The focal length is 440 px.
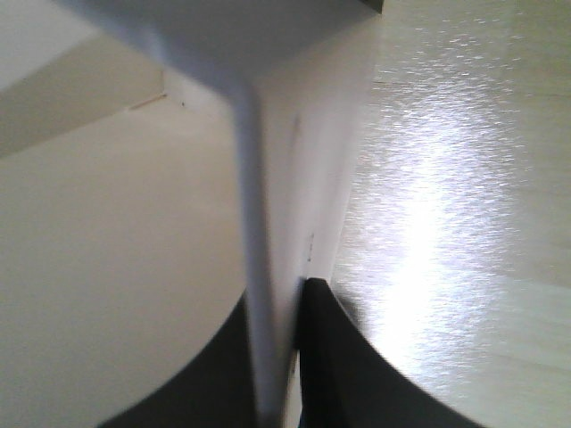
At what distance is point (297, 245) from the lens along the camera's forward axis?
13.7cm

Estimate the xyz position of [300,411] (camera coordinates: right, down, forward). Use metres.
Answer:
(0.003, 0.046, 0.096)

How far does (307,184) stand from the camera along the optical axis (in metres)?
0.094

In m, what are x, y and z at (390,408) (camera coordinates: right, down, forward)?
(0.015, 0.030, 0.063)

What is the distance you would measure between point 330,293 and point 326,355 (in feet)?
0.089

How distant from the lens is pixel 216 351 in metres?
0.083

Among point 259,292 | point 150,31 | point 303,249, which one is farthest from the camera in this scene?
point 303,249

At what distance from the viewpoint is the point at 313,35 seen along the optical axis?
82 mm

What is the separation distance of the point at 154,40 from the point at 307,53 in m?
0.027

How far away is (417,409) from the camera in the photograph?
2.46 inches

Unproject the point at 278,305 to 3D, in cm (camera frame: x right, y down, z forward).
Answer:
(-0.2, 2.4, 9.9)

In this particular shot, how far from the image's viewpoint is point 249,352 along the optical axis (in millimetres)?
82

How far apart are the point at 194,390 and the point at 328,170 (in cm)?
8.5

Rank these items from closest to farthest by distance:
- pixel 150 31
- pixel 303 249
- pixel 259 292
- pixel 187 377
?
pixel 150 31 → pixel 187 377 → pixel 259 292 → pixel 303 249

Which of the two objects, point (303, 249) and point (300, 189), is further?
point (303, 249)

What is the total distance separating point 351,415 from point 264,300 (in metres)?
0.043

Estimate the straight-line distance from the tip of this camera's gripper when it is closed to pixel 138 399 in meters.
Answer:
0.076

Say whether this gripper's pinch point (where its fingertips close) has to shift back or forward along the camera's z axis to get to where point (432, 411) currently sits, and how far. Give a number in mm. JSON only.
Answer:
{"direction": "back", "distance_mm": 58}

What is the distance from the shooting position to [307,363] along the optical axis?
0.264 ft

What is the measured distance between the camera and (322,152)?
109 millimetres

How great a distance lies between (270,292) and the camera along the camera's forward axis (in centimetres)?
10.6

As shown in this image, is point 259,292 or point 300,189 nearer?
point 300,189

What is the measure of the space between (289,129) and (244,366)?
0.139ft

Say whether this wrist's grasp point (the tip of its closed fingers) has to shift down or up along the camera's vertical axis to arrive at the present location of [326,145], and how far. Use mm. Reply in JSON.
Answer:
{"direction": "up", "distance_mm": 44}

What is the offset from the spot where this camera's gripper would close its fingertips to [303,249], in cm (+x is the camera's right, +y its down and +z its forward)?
(0.5, -1.6, 0.8)

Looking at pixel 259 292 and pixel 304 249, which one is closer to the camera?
pixel 259 292

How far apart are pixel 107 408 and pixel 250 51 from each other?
0.246m
